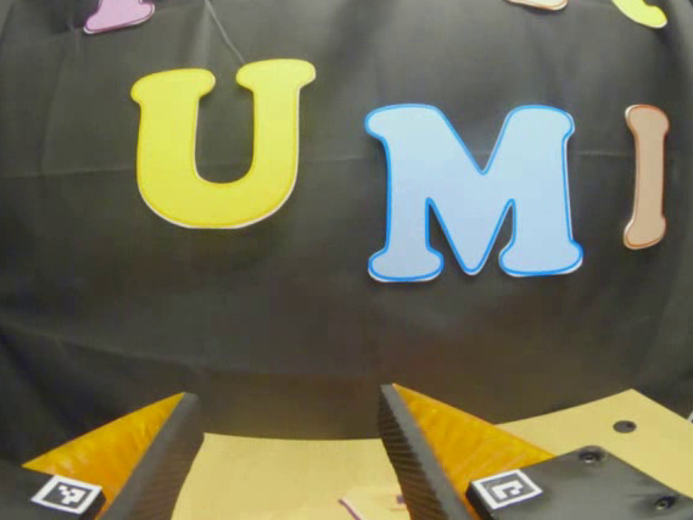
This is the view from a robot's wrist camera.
Give the depth of the surface at (255, 348) relative to the camera. Measure in mm. A rough figure will do. Answer in a sentence.
From the look of it, the surface at (255, 348) is 692 mm from the camera.
How far away from the viewer does the surface at (448, 127) sit, in mm? A rough figure will do. Answer in a sentence.
In this image, the depth of the surface at (448, 127) is roughly 681 mm.
In this picture, how far from the camera is the surface at (275, 70), in mm? A rough figure will do. Answer in a sentence.
The estimated depth of the surface at (275, 70) from the camera is 715 mm.
Estimate the distance that separates the surface at (161, 346) and the surface at (309, 146). Measure in mm. A rough figure will do. Answer in a sentence.
The surface at (309, 146) lies at a distance from the surface at (161, 346) of about 534 mm.
What's the range from the camera to the surface at (161, 346), in mm? A rough figure will do. Answer in a sentence.
The surface at (161, 346) sits 695 mm from the camera.
How long would a straight line from the surface at (497, 106) to the surface at (255, 348) be, in mm? A rough figure will do. Answer in a sentence.
The surface at (497, 106) and the surface at (255, 348) are 710 mm apart.
